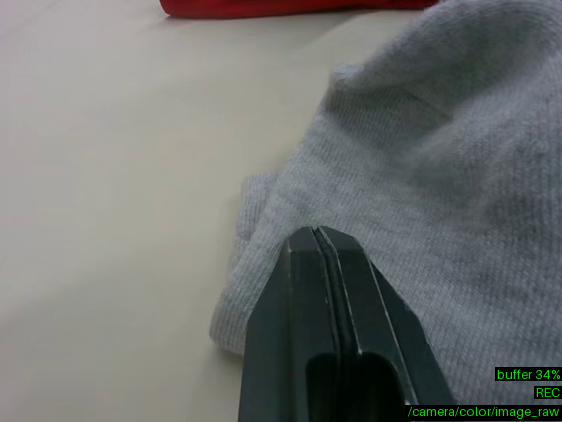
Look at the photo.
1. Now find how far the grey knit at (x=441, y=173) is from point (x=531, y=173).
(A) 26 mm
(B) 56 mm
(A) 26 mm
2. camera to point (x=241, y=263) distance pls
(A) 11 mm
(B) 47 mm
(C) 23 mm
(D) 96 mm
(D) 96 mm
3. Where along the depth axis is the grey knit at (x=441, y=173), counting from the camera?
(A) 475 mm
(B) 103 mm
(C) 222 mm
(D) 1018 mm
(B) 103 mm
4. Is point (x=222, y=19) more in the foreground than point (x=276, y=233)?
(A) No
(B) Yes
(A) No
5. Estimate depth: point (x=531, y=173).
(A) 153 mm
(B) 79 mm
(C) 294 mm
(B) 79 mm
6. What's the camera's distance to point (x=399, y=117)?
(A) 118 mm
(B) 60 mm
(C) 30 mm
(A) 118 mm
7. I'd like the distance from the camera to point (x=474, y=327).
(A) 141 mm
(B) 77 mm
(B) 77 mm
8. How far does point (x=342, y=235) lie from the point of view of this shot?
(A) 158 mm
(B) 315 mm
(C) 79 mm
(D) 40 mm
(C) 79 mm
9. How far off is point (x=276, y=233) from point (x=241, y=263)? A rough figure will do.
12 mm
